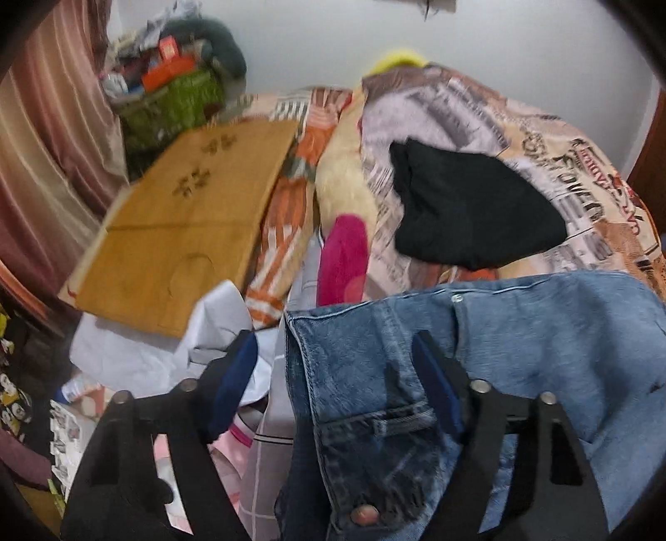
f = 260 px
the light-blue stonewashed denim pants at x=520, y=354 camera depth ... 0.16 meters.
